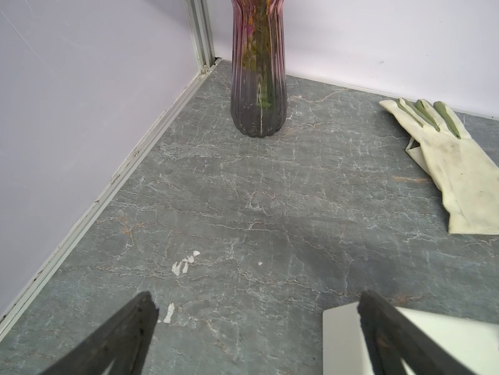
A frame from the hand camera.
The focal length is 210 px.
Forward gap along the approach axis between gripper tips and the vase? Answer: About 28.8 cm.
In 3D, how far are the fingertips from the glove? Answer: About 38.9 cm.
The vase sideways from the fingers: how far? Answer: 1.1 cm right.
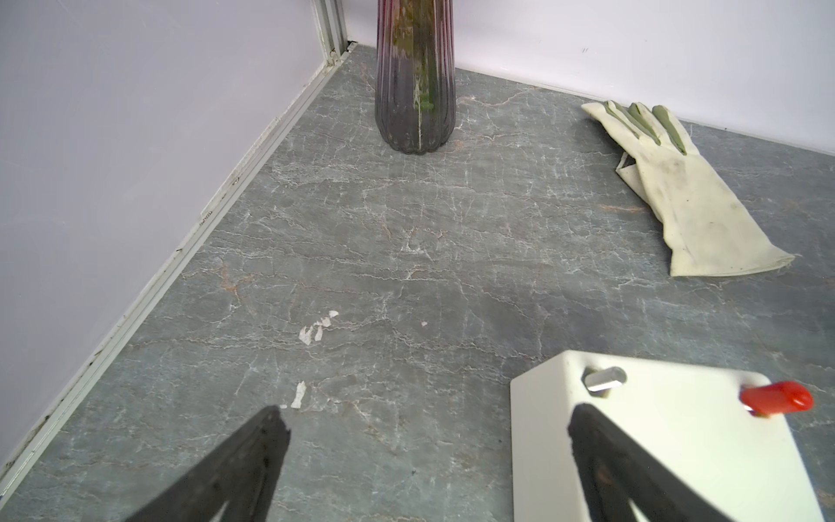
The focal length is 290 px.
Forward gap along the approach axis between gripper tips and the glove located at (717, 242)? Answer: About 22.8 cm.
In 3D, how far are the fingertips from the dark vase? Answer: About 31.8 cm.
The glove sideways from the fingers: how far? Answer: 32.2 cm right.
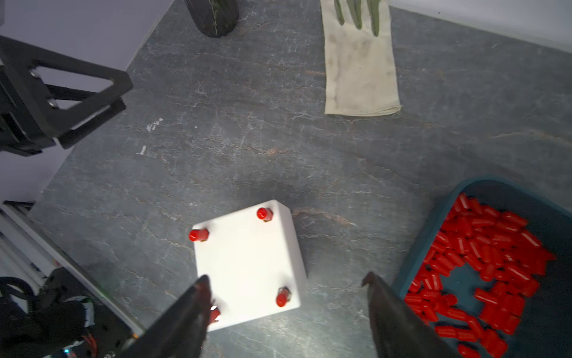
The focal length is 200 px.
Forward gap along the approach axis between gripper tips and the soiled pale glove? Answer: About 35.5 cm.
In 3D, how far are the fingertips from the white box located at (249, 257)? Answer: About 14.2 cm.
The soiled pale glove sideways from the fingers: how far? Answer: 13.2 cm right.
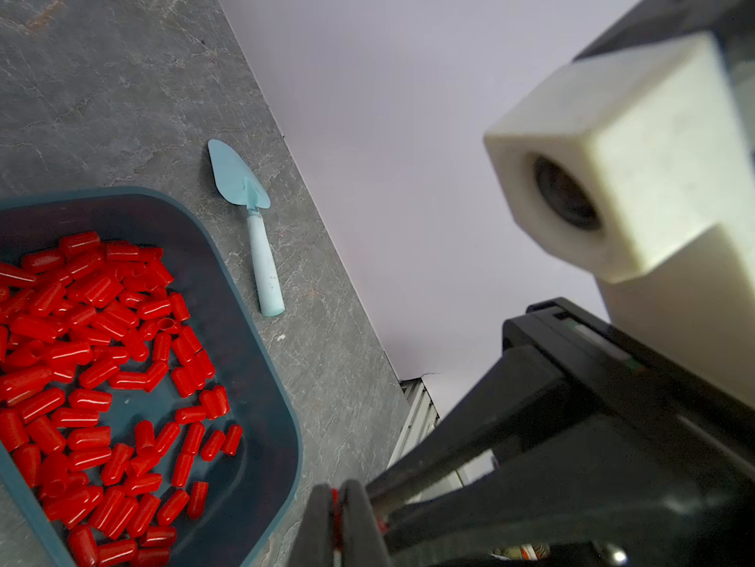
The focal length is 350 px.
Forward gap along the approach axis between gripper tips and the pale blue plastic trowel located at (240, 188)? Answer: About 32.1 cm.
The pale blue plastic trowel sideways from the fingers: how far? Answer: 9.4 cm left.
